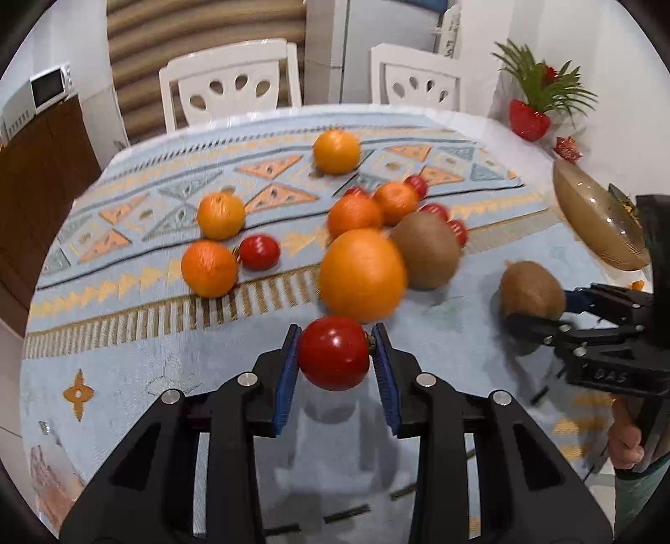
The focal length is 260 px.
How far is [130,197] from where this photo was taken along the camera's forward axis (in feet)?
0.816

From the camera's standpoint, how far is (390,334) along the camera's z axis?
170 mm

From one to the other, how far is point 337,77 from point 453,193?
101.4 cm

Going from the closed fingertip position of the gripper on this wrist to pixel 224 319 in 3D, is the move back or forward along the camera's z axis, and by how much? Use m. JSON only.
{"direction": "forward", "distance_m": 0.037}

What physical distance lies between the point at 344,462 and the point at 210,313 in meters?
0.133

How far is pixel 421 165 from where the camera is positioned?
315mm

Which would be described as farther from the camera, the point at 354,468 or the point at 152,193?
the point at 152,193

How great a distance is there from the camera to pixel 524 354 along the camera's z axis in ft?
0.521

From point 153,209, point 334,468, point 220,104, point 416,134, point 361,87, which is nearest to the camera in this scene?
point 334,468

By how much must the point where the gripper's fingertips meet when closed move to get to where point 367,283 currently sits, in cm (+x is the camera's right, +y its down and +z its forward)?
(1.8, -2.7, 0.9)

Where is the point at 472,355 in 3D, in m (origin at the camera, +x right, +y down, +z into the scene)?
(0.099, 0.063, 0.160)

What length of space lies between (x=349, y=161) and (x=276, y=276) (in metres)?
0.159

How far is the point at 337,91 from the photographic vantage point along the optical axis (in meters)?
0.990

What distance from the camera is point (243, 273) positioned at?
0.193 m

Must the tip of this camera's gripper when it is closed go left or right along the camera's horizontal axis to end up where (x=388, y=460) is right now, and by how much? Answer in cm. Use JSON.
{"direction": "right", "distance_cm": 3.1}

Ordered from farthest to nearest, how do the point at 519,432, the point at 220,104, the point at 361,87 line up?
1. the point at 361,87
2. the point at 220,104
3. the point at 519,432

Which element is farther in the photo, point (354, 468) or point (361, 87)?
point (361, 87)

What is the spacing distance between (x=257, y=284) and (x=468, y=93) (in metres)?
0.992

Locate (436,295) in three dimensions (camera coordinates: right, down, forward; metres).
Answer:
(0.080, 0.021, 0.191)

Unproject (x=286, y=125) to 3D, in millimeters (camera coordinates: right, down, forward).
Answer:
(-84, -244, 389)

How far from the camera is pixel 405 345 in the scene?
165 mm

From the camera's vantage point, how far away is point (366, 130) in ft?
1.205

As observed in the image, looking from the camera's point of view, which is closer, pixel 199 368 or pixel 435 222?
pixel 199 368

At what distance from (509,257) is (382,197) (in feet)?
0.486

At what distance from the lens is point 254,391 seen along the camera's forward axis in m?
0.073

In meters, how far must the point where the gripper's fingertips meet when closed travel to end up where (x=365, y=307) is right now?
0.025

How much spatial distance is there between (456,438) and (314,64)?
1522 mm
